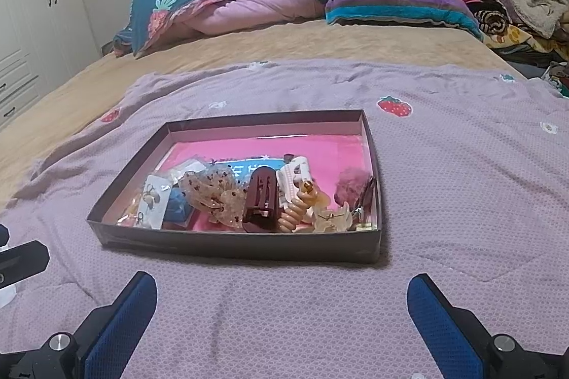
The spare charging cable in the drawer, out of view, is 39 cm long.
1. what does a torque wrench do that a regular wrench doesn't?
It lets you tighten a fastener to a specific, set torque.
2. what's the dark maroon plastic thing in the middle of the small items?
a hair claw clip
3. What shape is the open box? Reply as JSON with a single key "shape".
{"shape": "rectangular"}
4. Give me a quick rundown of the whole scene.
A shallow open container with a pink interior sits on a lilac cover, holding hair accessories and other small items. Pillows and a pile of fabric are in the background, with white furniture at the upper left. Black and blue gripper fingers show at the bottom edge.
5. Could you tell me the width of the item at pixel column 215, row 192, in centimeters? A rough figure will do.
7 centimetres
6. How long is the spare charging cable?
The spare charging cable is 39 cm long.
